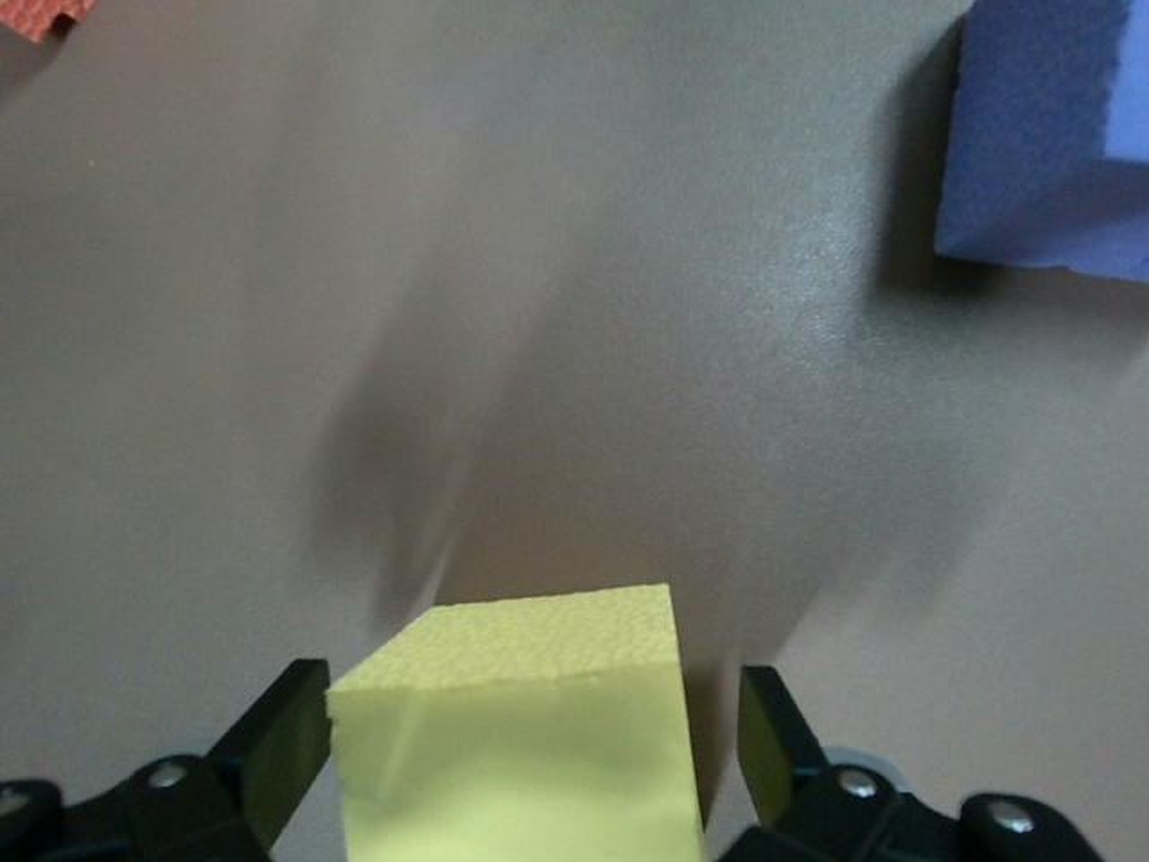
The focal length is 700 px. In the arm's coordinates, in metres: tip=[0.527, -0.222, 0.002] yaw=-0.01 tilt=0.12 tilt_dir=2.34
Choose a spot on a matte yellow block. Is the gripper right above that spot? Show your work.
Matte yellow block: pixel (512, 731)
Going straight down, the gripper lands at: (536, 701)
Offset right in the image ≈ 0.005 m (measured parallel to the ground, though from here the point appears left of the landing spot)
Offset up in the image ≈ 0.015 m (measured parallel to the ground, though from here the point appears below the landing spot)
Image right, in the arm's axes = (cos(yaw), sin(yaw)) = (cos(-0.01), sin(-0.01)) = (1.000, -0.010)
Image up, in the arm's axes = (-sin(yaw), cos(yaw)) = (0.010, 1.000)
Move = offset right * image right + offset up * image up = 0.005 * (1.000, -0.010) + 0.015 * (0.010, 1.000) = (0.005, 0.015) m
Target = tip + move = (0.527, -0.222) + (0.005, 0.015) = (0.532, -0.207) m
Distance to move = sqrt(0.005^2 + 0.015^2) = 0.016 m
Lined up (within 0.02 m)? 0.016 < 0.02, so yes
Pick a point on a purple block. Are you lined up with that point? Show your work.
Purple block: pixel (1047, 162)
Going straight down, the gripper lands at: (536, 701)
Offset right in the image ≈ 0.098 m
Offset up in the image ≈ 0.108 m
Image right, in the arm's axes = (cos(yaw), sin(yaw)) = (cos(-0.01), sin(-0.01)) = (1.000, -0.010)
Image up, in the arm's axes = (-sin(yaw), cos(yaw)) = (0.010, 1.000)
Move = offset right * image right + offset up * image up = 0.098 * (1.000, -0.010) + 0.108 * (0.010, 1.000) = (0.099, 0.107) m
Target = tip + move = (0.527, -0.222) + (0.099, 0.107) = (0.626, -0.115) m
Distance to move = sqrt(0.099^2 + 0.107^2) = 0.146 m
Lined up (within 0.02 m)? 0.146 >= 0.02, so no
